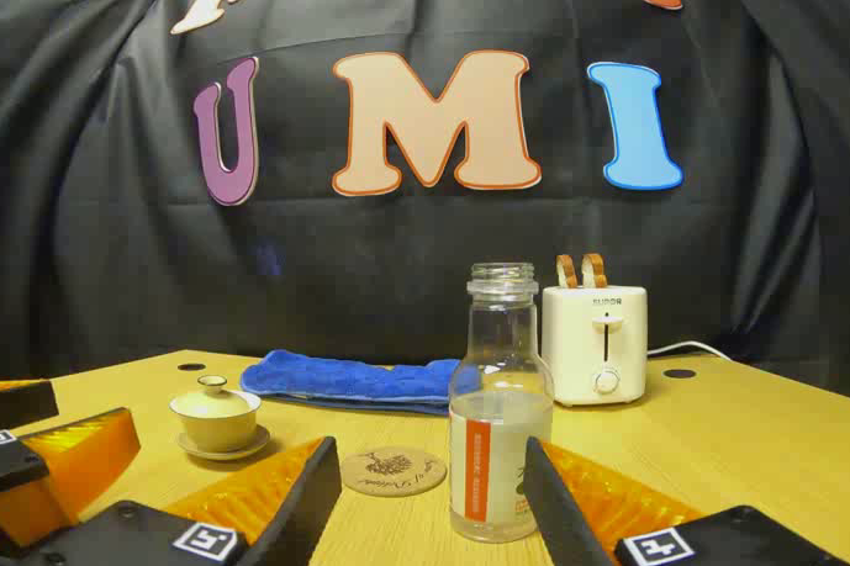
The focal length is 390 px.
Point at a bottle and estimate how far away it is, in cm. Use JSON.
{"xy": [501, 402], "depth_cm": 19.9}
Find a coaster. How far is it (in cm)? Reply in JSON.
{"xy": [391, 470], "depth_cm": 31.6}
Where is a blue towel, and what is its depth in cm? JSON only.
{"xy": [315, 380], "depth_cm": 50.6}
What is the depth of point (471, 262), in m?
0.685
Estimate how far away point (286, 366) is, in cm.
58.1
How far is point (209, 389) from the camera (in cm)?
32.0
